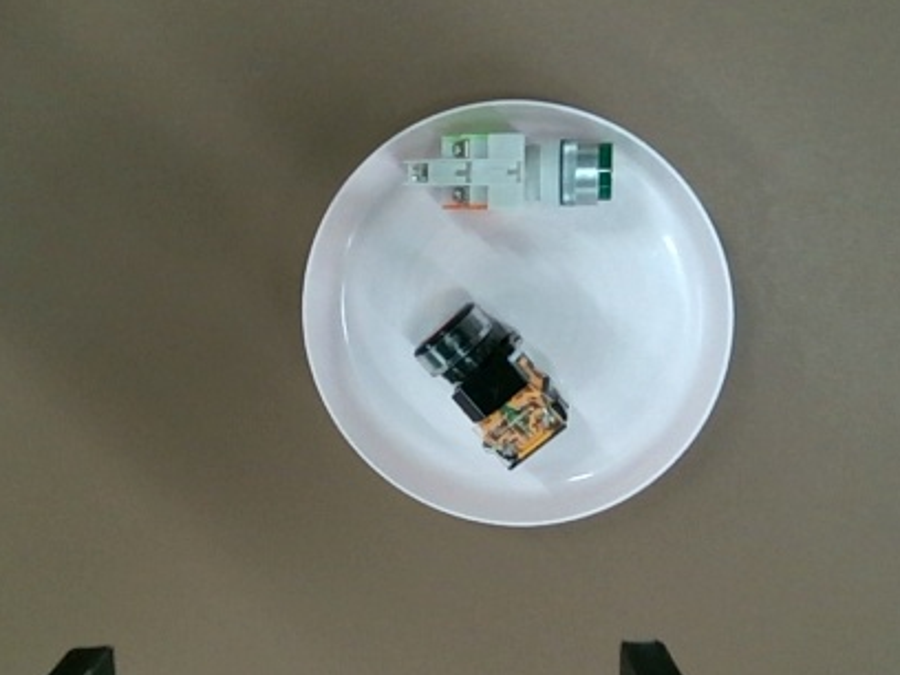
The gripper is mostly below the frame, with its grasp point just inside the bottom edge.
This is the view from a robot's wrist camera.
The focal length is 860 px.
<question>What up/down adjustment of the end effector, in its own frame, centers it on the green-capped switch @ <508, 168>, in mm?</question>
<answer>109 mm up</answer>
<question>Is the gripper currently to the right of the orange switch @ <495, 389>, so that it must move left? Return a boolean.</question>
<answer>False</answer>
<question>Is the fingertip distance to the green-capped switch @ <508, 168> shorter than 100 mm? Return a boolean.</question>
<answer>False</answer>
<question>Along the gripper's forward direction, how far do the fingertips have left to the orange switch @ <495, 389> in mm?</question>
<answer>203 mm</answer>
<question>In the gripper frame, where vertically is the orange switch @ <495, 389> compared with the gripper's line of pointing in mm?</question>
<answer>19 mm up</answer>
